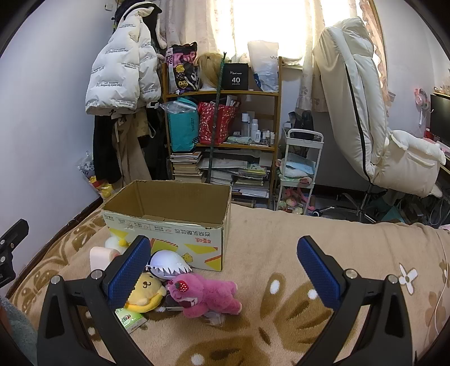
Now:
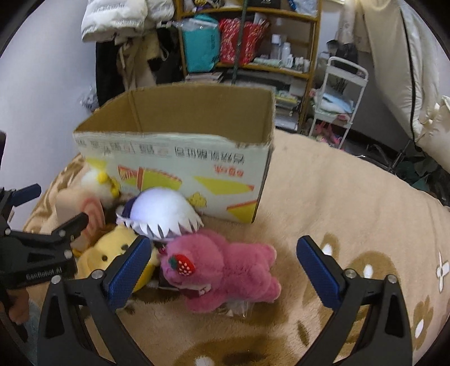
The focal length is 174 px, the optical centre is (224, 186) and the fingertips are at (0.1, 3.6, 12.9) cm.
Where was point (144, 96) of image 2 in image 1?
[145, 187]
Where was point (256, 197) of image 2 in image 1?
[220, 254]
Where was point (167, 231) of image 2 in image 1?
[173, 271]
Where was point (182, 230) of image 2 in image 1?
[181, 271]
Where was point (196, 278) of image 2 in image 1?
[189, 292]
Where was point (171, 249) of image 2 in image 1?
[175, 280]
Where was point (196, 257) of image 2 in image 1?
[189, 281]
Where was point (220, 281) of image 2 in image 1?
[202, 297]
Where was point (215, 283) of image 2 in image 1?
[199, 297]
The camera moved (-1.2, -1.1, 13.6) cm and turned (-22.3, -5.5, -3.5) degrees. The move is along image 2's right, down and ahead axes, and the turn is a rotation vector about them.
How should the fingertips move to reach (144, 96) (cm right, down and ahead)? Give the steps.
In image 1: (145, 187)
Lens distortion: too large to triangulate
Depth ~ 24.6 cm
Right of the camera ~ -13.7 cm
Down from the camera ~ -15.4 cm
Offset = (right, down, depth) - fingertips = (-13.7, -15.4, 24.6) - (0.1, 3.6, 12.9) = (-13.8, -19.0, 11.7) cm
If I closed now, would that point be between the fingertips? no
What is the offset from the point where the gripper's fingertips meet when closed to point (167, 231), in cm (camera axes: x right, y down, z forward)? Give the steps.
In image 1: (173, 271)
Lens distortion: too large to triangulate
Depth ~ 12.7 cm
Right of the camera ~ -4.4 cm
Down from the camera ~ 3.4 cm
Offset = (right, down, depth) - fingertips = (-4.4, 3.4, 12.7) - (0.1, 3.6, 12.9) = (-4.5, -0.2, -0.2) cm
If I closed now, would that point be between the fingertips? maybe
